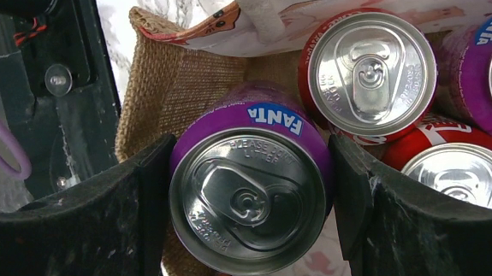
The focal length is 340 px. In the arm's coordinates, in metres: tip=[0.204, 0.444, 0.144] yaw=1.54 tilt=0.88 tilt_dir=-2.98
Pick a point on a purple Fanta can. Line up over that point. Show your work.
Purple Fanta can: at (247, 149)
Where the gripper would land: (254, 140)
Error right in the image ≈ 0.007 m (measured parallel to the ground, though from here the point appears left of the landing spot)
Error up in the image ≈ 0.002 m
Image right, in the arm's axes = (cos(yaw), sin(yaw)) = (cos(1.54), sin(1.54)) = (0.031, 1.000)
Image up, in the arm's axes = (-sin(yaw), cos(yaw)) = (-1.000, 0.031)
Move = error right * image right + error up * image up = 0.007 * (0.031, 1.000) + 0.002 * (-1.000, 0.031) = (-0.002, 0.007) m
Target = tip + move = (0.204, 0.444) + (-0.002, 0.007) = (0.202, 0.451) m
Distance to move = sqrt((-0.002)^2 + 0.007^2) = 0.007 m
Lined up to begin with (within 0.02 m)? 0.007 < 0.02, so yes
